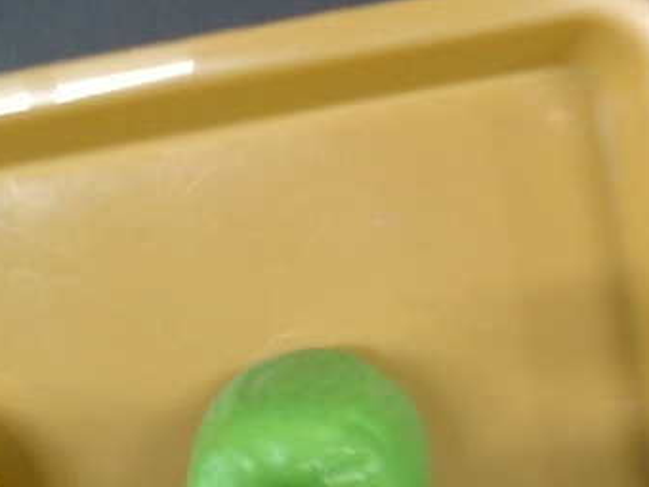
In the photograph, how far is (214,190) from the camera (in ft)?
0.87

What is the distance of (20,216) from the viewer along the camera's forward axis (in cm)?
27.0

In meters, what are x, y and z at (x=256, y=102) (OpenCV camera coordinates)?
(-0.022, -0.047, 0.251)

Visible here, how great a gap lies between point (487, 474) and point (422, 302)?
68mm

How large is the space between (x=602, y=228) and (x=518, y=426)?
0.254ft

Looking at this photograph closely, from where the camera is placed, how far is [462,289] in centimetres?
25.9

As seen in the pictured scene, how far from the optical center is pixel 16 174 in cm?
27.0

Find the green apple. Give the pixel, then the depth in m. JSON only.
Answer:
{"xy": [312, 472], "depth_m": 0.198}

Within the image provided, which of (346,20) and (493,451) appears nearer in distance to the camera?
(346,20)

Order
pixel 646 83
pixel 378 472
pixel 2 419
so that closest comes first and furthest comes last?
pixel 378 472 < pixel 646 83 < pixel 2 419

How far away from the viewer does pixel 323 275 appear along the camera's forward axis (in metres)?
0.26

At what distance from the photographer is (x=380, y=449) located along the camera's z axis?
0.20 meters

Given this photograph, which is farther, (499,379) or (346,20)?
(499,379)

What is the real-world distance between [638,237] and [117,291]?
0.602 feet

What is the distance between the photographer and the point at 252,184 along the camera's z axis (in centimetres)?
26.4

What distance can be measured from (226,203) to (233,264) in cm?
2.2

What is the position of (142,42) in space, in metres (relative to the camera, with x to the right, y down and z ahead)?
(-0.062, -0.069, 0.264)

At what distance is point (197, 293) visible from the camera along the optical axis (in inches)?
10.51
